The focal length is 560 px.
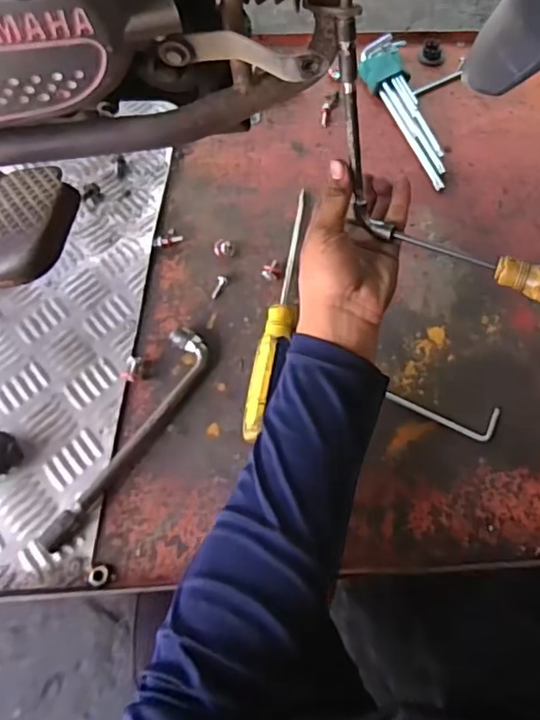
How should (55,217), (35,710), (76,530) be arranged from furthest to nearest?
1. (35,710)
2. (76,530)
3. (55,217)

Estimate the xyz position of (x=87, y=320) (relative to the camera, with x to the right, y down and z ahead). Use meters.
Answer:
(-0.161, -0.047, 0.564)

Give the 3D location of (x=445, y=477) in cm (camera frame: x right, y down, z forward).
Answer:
(14.5, 8.8, 46.9)

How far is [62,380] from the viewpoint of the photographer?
544 millimetres

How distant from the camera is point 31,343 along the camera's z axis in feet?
1.839

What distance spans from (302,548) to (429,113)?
0.474 metres

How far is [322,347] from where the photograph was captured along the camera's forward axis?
40.0 centimetres

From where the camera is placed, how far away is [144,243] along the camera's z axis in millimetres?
582

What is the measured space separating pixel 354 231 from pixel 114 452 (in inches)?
10.39

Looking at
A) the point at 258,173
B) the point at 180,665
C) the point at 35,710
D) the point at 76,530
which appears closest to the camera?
the point at 180,665

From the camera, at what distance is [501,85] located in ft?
1.190

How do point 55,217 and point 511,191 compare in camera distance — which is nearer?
point 55,217

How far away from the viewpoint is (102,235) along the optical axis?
1.946 ft

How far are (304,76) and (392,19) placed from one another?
1194 mm

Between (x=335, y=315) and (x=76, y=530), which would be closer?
(x=335, y=315)

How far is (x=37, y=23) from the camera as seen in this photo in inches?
9.99

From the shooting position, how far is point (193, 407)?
0.522 metres

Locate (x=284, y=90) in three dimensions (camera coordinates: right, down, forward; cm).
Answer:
(0.8, -18.0, 34.5)

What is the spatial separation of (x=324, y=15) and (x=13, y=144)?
20.7 centimetres

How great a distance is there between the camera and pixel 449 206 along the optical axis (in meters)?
0.546

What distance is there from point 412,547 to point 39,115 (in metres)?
0.386

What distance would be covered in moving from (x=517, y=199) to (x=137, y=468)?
0.435 m

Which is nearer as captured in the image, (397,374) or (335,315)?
(335,315)
